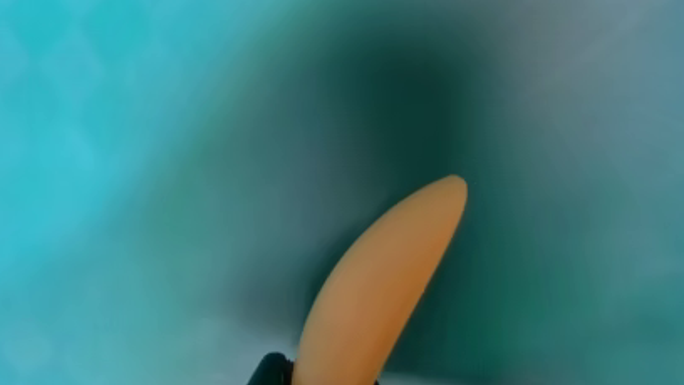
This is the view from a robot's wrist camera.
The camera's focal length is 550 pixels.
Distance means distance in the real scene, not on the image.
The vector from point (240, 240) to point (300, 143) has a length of 2.3 cm.
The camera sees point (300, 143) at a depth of 10.2 cm.
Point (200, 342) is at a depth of 11.2 cm.
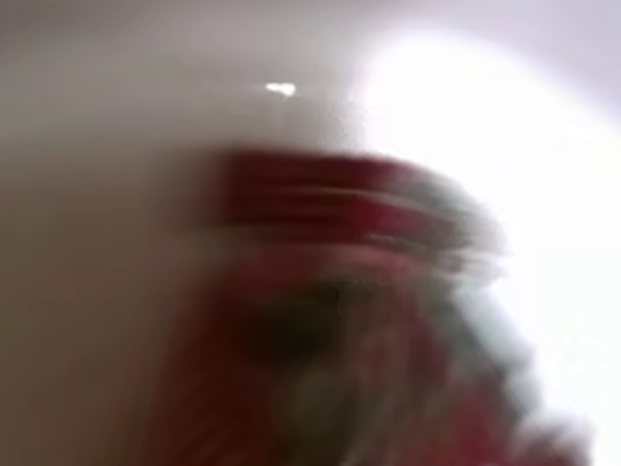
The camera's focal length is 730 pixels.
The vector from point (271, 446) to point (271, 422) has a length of 0.3 cm.
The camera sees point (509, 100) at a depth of 9.5 cm.
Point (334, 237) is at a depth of 9.1 cm.
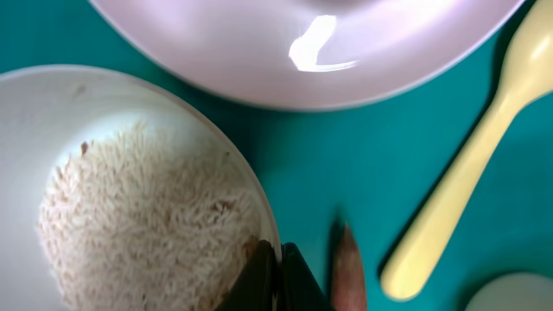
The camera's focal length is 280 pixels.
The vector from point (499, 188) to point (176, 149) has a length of 15.1 cm.
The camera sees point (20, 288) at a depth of 10.9 cm.
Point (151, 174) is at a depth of 11.8 cm.
